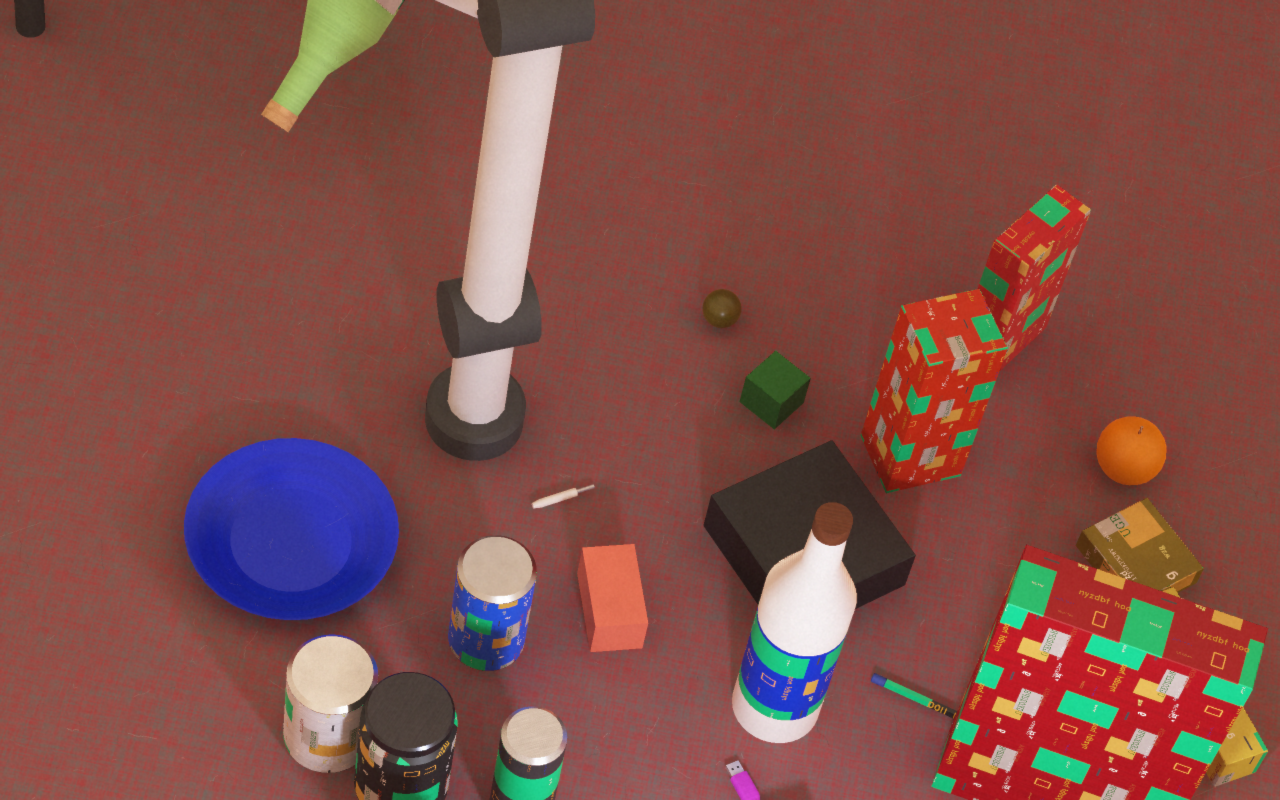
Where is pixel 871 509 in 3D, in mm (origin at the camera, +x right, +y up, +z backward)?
(203, -96, -2829)

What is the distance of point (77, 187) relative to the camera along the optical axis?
9.807ft

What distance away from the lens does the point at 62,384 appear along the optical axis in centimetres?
286.5

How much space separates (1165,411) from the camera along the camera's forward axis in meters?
2.992

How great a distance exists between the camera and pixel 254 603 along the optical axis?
8.998 ft

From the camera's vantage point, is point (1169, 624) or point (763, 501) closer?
point (1169, 624)

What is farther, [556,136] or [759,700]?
[556,136]

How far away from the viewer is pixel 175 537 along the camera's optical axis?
9.156 feet

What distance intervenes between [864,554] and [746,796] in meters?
0.245

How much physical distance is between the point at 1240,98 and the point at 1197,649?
0.903 meters

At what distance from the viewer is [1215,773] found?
2763 mm

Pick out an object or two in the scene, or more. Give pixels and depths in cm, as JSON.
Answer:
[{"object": "can", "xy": [327, 701], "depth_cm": 259.4}, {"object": "bottle", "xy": [797, 634], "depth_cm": 259.8}]

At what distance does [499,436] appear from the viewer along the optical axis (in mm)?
2849

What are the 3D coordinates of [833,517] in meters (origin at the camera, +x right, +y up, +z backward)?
(0.151, -0.092, -2.522)

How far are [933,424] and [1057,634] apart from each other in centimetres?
37.0

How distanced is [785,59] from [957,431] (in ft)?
1.671

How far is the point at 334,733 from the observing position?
8.594 feet

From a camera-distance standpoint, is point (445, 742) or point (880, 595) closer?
point (445, 742)
